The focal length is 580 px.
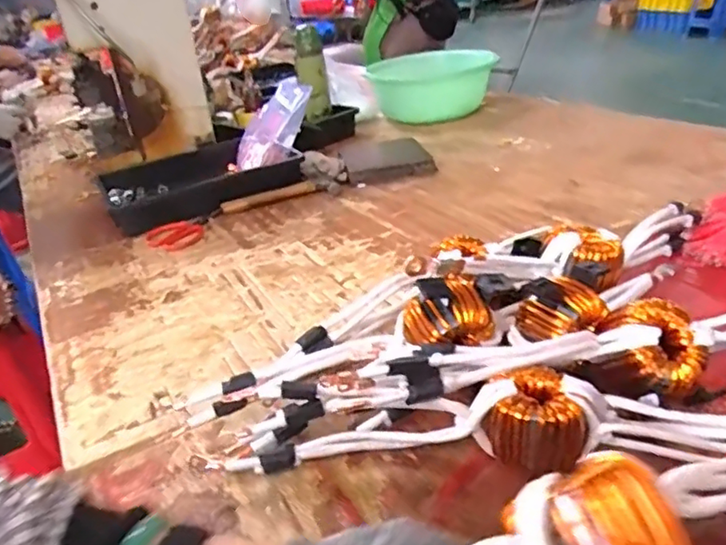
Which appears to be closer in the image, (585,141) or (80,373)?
(80,373)

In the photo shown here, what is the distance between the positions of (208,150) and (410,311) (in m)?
0.805

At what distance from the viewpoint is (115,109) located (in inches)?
49.59

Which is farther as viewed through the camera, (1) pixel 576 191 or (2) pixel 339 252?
(1) pixel 576 191

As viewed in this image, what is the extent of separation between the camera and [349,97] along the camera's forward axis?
4.908 feet

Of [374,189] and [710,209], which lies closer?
[710,209]

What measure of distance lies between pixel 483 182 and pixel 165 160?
643 millimetres

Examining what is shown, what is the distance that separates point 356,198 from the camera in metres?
1.014

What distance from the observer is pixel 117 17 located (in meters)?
1.053

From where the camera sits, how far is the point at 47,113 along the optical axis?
1.943m

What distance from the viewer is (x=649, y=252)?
755mm

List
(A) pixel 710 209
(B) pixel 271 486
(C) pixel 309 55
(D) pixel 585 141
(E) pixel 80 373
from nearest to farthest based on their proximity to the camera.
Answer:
1. (B) pixel 271 486
2. (E) pixel 80 373
3. (A) pixel 710 209
4. (D) pixel 585 141
5. (C) pixel 309 55

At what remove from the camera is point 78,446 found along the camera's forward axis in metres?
0.539

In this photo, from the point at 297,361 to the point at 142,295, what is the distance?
1.141 ft

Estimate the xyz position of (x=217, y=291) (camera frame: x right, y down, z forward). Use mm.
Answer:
(-199, 26, 777)

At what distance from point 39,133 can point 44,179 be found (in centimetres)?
49.4

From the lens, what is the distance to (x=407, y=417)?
0.520 meters

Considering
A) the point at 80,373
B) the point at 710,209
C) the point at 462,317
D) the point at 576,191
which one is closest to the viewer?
the point at 462,317

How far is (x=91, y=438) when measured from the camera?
548mm

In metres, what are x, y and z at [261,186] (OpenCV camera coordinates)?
(-0.185, -0.155, 1.044)

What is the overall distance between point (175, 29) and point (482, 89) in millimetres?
711

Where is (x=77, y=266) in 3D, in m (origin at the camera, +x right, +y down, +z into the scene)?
(-0.461, -0.010, 0.901)

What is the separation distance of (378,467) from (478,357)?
12.5 cm
